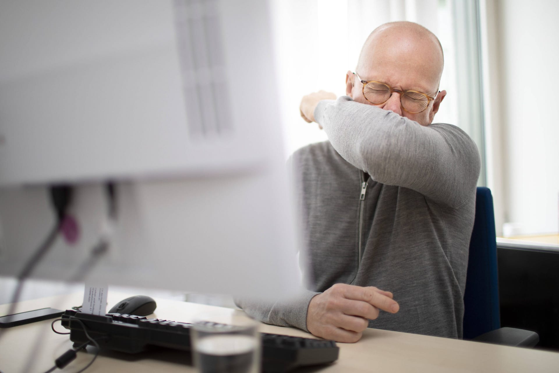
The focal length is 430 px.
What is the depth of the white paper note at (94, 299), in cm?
67.1
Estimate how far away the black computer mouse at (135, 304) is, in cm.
87.1
